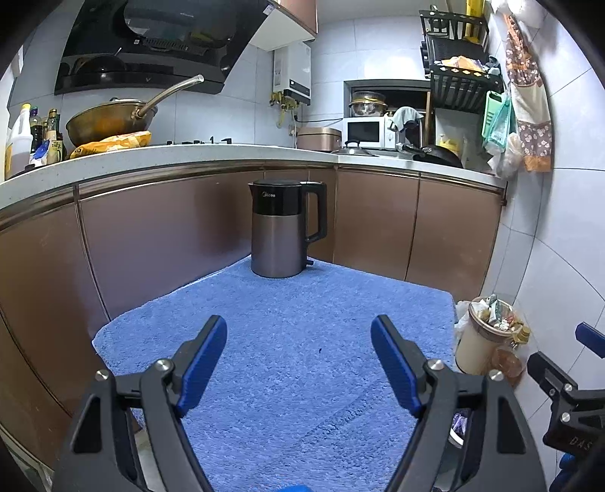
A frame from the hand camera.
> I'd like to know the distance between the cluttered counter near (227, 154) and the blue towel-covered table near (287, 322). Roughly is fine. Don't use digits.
Forty-six centimetres.
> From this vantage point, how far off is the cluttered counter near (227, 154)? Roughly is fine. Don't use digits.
Fifty-seven centimetres.
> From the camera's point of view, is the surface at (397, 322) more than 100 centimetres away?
No.
